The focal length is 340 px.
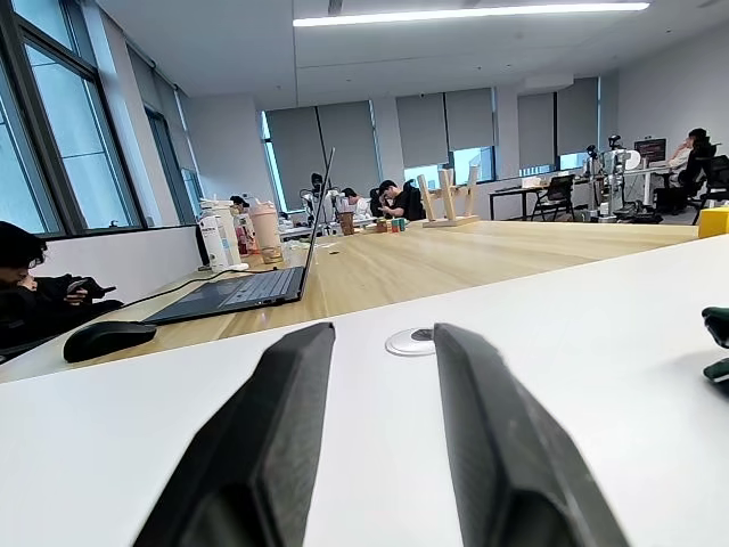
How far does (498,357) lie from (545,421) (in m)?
0.016

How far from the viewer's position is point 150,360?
0.995ft

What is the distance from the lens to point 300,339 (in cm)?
8.2

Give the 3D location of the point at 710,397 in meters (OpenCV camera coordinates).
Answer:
(0.162, 0.048, 0.164)

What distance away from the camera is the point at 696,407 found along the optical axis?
0.522 ft

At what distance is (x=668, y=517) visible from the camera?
0.113 m

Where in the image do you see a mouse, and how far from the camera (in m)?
(103, 339), 0.410 m

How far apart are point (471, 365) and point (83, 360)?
0.488 m

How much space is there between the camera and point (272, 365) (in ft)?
0.236

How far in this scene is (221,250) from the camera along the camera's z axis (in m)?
0.919

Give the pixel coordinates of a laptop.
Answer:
(256, 285)

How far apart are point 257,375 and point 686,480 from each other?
0.158 m

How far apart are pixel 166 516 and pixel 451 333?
64 mm

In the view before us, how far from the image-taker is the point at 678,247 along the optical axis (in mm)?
415

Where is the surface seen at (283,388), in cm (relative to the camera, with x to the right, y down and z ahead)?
(-1.7, 1.7, 6.6)

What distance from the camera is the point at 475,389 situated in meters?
0.066
